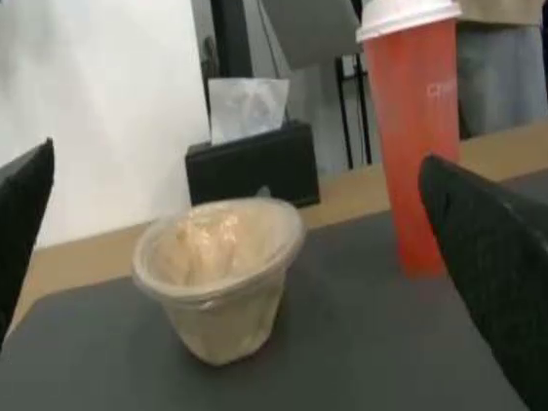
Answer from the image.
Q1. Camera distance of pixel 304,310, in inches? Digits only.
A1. 17.5

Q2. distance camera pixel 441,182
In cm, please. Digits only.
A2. 12.2

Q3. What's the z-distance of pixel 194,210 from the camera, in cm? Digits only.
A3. 51.0

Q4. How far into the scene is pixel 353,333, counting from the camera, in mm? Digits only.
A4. 396

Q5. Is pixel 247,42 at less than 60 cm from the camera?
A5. No.

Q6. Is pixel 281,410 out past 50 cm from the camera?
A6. No.

